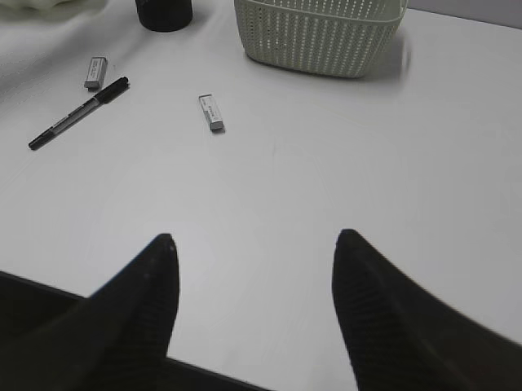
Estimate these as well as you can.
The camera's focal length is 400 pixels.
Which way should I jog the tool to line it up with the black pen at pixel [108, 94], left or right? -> Left.
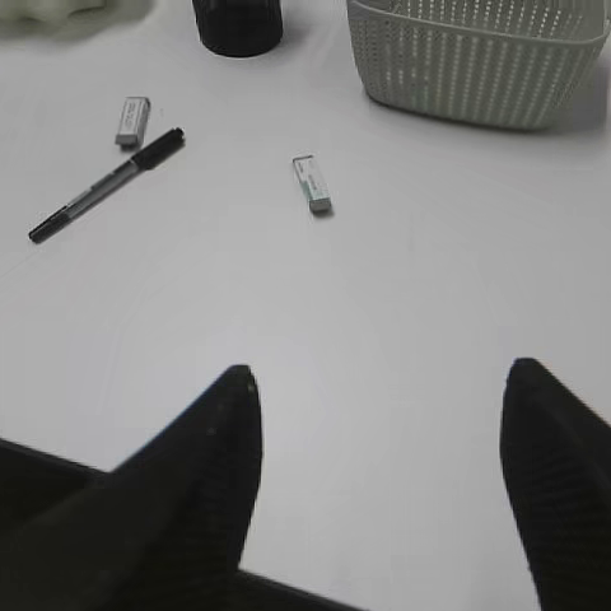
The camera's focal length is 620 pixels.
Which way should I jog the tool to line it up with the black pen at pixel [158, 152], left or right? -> Left.
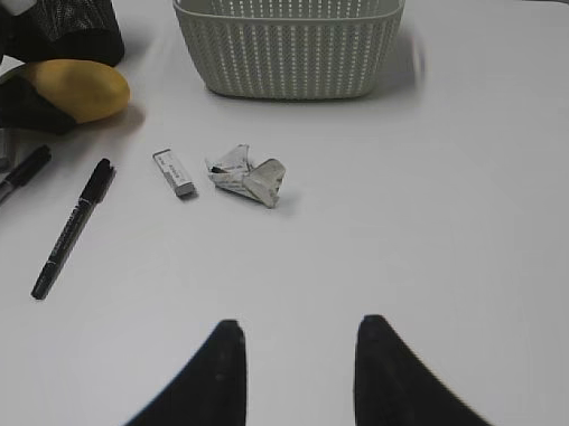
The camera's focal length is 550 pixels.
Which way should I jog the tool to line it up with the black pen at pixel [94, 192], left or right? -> Left.
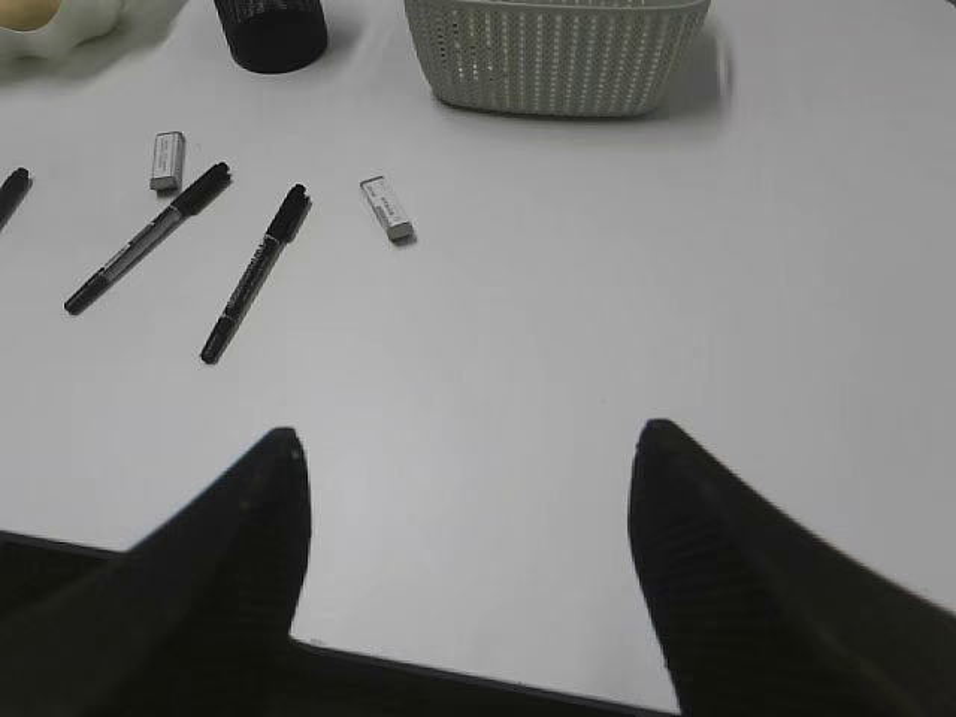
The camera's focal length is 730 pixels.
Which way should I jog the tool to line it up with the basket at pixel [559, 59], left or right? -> Right.
